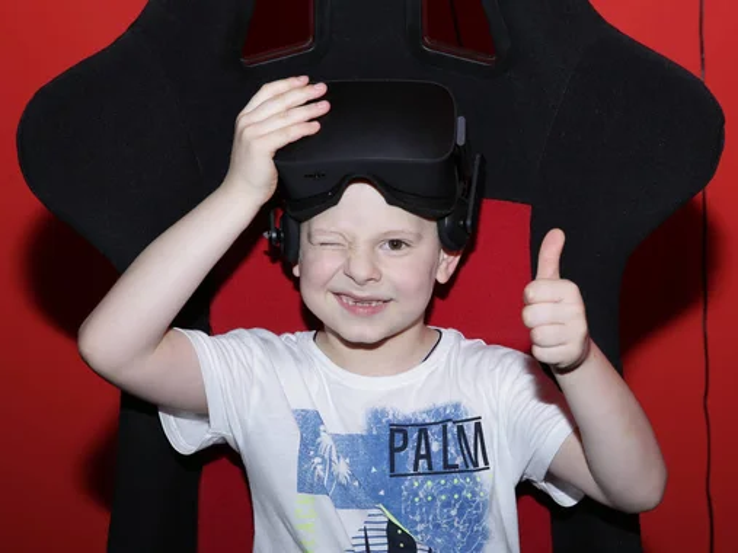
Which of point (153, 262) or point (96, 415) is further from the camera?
point (96, 415)

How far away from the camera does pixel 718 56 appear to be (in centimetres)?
162

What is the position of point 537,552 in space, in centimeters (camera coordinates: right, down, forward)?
(21, 34, 132)

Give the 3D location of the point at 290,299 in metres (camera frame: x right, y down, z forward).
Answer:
(-0.10, 0.03, 1.37)

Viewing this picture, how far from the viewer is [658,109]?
1126 mm

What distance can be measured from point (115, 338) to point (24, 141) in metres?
0.23

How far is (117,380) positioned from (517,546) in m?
0.49

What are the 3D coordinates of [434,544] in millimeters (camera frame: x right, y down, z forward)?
(73, 299, 1190)

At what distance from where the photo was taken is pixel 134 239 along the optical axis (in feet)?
3.80

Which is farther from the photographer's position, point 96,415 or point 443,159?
point 96,415

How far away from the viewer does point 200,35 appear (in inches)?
48.6

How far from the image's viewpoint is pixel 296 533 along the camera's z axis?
3.93 ft

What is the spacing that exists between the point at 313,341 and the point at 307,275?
140 millimetres

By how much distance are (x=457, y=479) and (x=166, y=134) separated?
0.51 metres

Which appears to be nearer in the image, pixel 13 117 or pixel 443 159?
pixel 443 159

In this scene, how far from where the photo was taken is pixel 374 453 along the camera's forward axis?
121 centimetres

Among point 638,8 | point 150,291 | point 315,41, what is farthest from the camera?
point 638,8

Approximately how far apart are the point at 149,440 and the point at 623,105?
64 centimetres

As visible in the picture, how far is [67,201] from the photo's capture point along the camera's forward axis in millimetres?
1119

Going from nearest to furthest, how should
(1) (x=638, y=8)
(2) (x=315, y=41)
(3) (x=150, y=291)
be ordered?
(3) (x=150, y=291) < (2) (x=315, y=41) < (1) (x=638, y=8)

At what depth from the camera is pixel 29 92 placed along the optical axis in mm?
1665

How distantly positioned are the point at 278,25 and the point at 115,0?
25cm

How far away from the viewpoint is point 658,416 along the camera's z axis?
5.84 ft
